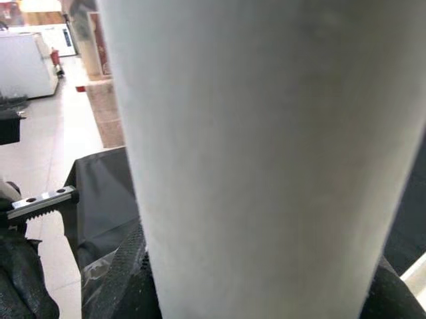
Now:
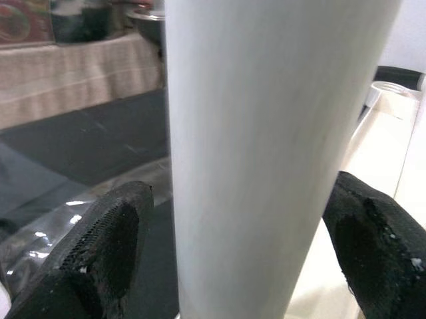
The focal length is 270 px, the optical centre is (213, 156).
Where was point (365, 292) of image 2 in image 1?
on the gripper
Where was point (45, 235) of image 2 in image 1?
hidden
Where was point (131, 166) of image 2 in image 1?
hidden
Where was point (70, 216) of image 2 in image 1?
hidden
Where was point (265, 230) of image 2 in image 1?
out of view
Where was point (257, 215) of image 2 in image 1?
out of view
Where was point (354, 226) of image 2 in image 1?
on the gripper
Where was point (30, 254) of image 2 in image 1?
hidden
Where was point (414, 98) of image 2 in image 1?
out of view
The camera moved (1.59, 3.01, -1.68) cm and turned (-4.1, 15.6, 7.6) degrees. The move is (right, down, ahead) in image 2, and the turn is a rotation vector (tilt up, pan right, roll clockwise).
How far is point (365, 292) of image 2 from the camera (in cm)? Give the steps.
Same point in image 1: it moves with the camera, so can't triangulate
Estimated depth ≈ 6.8 cm
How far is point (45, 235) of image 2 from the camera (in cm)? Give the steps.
Same point in image 1: hidden, so can't triangulate
Estimated depth ≈ 22.7 cm
